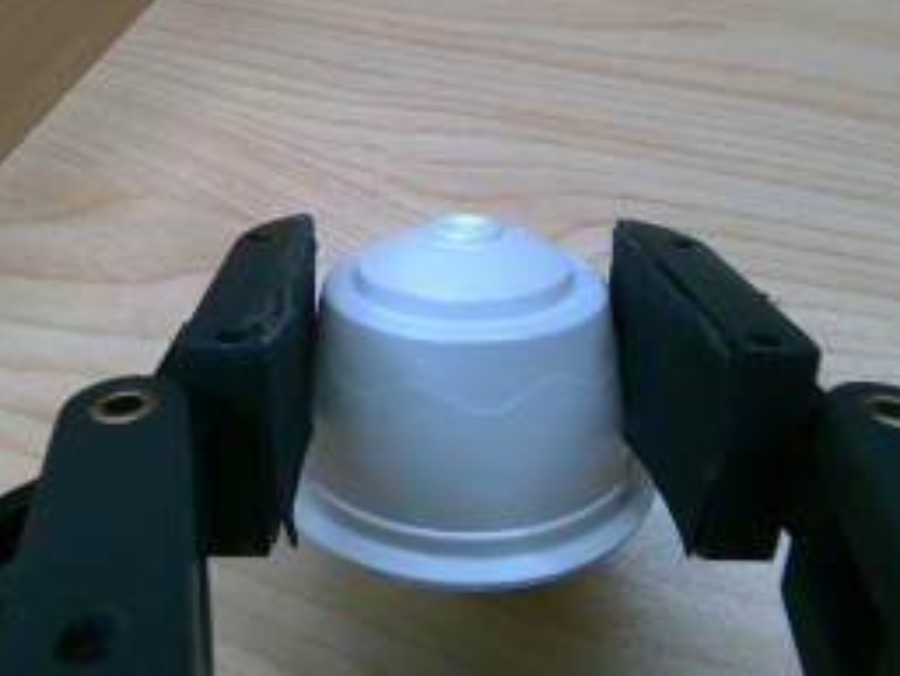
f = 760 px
(1) From this photo, how wide is the silver coffee capsule?
A. 5.5 centimetres B. 3.4 centimetres C. 2.2 centimetres
Solution: B.
(2) How far off is the silver coffee capsule from whoever took this picture?
A. 16.2 centimetres B. 7.5 centimetres C. 35.0 centimetres
Solution: B.
